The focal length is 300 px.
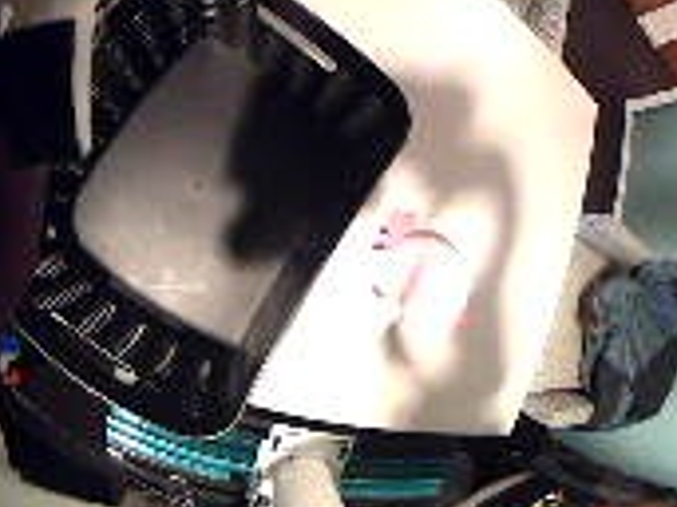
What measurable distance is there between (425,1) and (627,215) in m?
2.431

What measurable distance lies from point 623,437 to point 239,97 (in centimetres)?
248.8

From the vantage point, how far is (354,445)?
452 millimetres

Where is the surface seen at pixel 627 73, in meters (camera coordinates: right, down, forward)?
(3.004, -1.930, 1.819)

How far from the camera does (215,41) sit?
1.043 feet

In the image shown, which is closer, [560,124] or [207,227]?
[207,227]

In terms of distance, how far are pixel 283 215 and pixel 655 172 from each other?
2.777m

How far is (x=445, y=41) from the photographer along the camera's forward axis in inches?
15.58

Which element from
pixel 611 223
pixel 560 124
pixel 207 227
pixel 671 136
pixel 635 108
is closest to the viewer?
pixel 207 227

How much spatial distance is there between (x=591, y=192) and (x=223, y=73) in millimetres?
2412

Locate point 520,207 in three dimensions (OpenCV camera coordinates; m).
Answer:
(0.318, -0.078, 0.454)

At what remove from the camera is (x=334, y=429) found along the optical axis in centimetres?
43.7

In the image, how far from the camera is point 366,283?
0.394 meters

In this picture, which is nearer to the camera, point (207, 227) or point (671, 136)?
point (207, 227)

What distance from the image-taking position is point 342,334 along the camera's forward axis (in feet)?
1.282

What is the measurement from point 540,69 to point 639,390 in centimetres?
137.9

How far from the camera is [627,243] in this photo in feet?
2.718

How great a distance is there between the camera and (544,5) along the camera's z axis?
0.796m

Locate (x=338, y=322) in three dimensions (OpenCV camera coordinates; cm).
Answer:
(-0.2, 9.0, 38.8)

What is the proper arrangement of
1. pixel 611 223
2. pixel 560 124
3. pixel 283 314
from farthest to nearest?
pixel 611 223 → pixel 560 124 → pixel 283 314

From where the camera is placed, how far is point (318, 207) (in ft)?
1.203

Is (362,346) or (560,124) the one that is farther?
(560,124)

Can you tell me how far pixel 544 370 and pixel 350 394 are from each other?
95.2 cm
